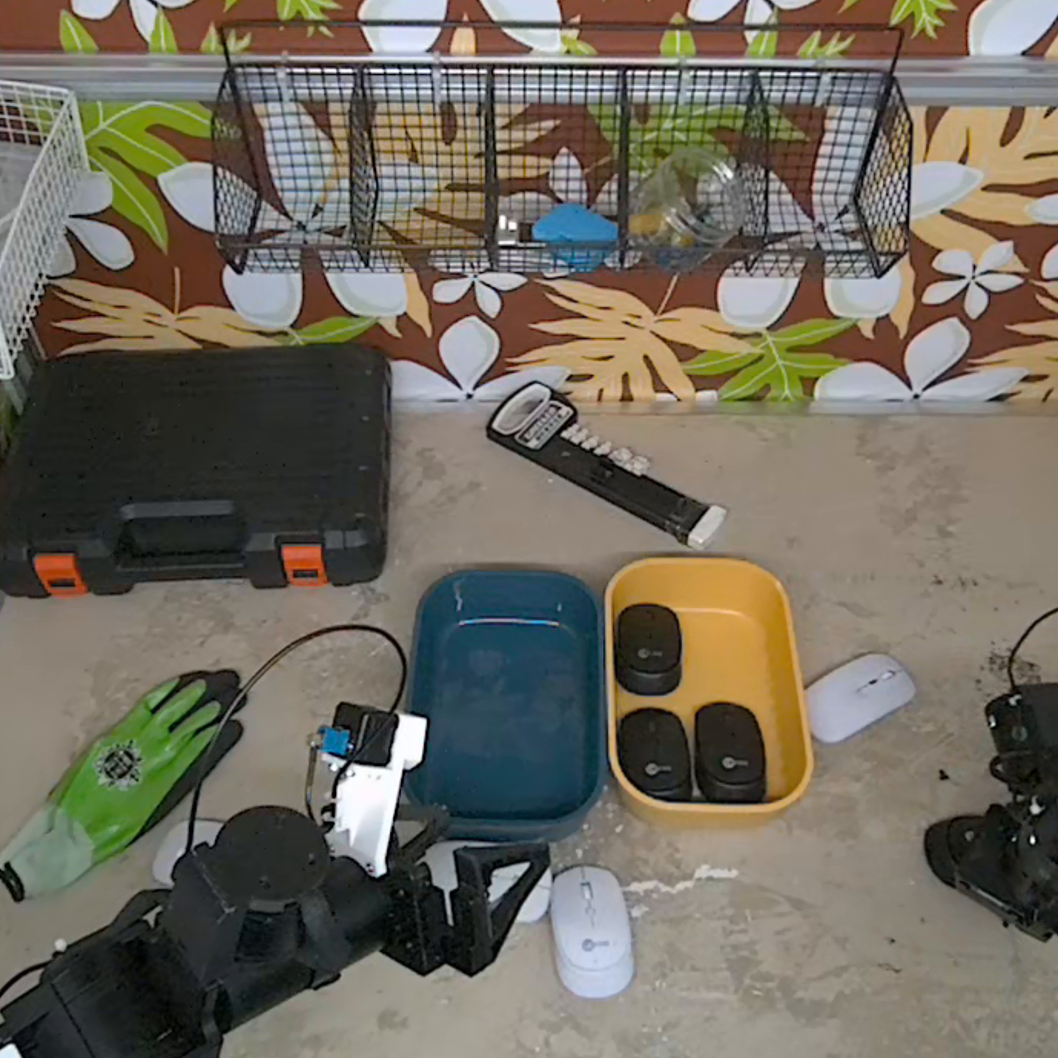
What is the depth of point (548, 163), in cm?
99.8
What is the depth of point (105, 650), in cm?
103.1
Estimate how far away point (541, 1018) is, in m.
0.838
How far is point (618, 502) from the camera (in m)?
1.143
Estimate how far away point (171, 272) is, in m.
1.129
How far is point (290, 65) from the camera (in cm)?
92.5
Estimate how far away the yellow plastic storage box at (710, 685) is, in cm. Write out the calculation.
True size: about 23.3 cm
Edge pixels: (704, 553), (715, 817)
Apparent size = sqrt((715 - 704)^2 + (817 - 553)^2) = 264 px
Focal length: about 1120 px
Depth = focal length * true size / apparent size = 1120 * 23.3 / 264 = 98.8 cm
